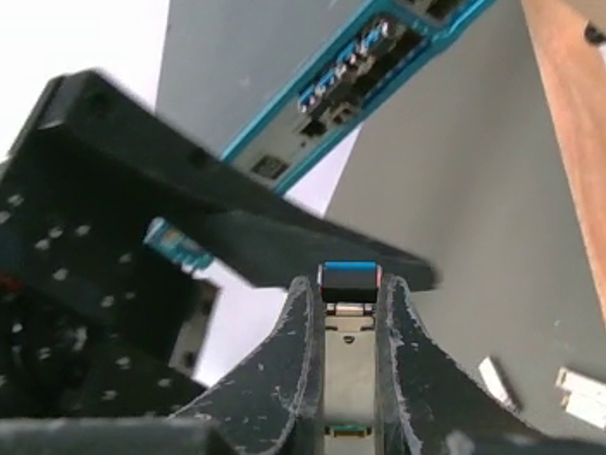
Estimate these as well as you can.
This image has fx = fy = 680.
Distance from the spot at (x=228, y=362) to the spot at (x=598, y=37) in m?
=> 0.676
Distance from the spot at (x=6, y=93) to the spot at (x=138, y=24) in m?
=> 0.171
Distance from the spot at (x=591, y=116) to the spot at (x=548, y=192) in m?
=> 0.072
Tell me the distance between the camera and the spot at (x=138, y=24). [m]
=> 0.836
Estimate the camera's range to the spot at (x=6, y=93). [m]
=> 0.801
Which lies at a shorter distance from the camera: the spot at (x=591, y=116) or the spot at (x=74, y=209)?
=> spot at (x=74, y=209)
Work out whether the spot at (x=548, y=192) or the spot at (x=228, y=362) is the more distant one.
=> spot at (x=228, y=362)
